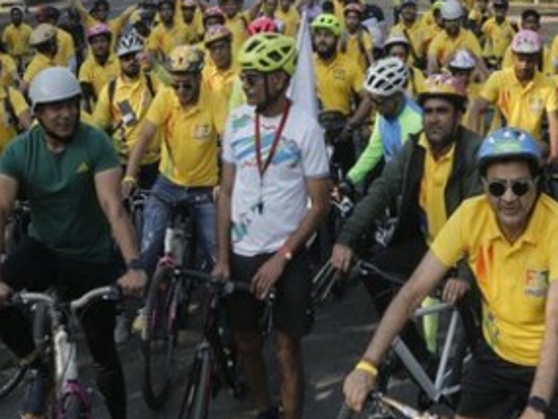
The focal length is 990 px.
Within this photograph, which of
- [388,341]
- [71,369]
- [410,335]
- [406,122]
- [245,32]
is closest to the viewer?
[388,341]

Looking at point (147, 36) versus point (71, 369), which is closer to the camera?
point (71, 369)

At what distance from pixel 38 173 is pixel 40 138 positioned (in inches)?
6.7

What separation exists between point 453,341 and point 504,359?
1084 millimetres

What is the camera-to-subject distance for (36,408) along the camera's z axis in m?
5.73

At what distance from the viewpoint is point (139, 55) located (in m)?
8.06

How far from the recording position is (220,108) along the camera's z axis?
6.78 meters

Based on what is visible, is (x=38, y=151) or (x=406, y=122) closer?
(x=38, y=151)

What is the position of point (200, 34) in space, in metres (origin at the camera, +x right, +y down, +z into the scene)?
(-1.21, -2.70, 15.11)

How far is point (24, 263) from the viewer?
4.76 meters

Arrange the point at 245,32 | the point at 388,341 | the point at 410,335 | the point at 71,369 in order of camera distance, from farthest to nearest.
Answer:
1. the point at 245,32
2. the point at 410,335
3. the point at 71,369
4. the point at 388,341

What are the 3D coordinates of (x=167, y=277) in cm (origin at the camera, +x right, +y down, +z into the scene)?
(-63, 38, 563)

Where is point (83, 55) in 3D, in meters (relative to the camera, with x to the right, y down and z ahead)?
(-3.52, -2.76, 17.61)

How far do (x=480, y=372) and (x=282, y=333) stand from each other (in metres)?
1.25

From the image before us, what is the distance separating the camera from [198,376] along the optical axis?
4.69 m

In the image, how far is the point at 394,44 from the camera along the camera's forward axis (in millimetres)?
9756

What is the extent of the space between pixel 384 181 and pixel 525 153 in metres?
1.65

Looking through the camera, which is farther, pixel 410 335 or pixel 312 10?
pixel 312 10

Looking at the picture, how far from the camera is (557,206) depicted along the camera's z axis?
3.56 meters

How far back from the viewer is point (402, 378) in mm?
5953

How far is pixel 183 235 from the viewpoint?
6406 millimetres

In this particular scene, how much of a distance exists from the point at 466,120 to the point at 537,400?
4.90 m

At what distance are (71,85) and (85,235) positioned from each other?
75 centimetres
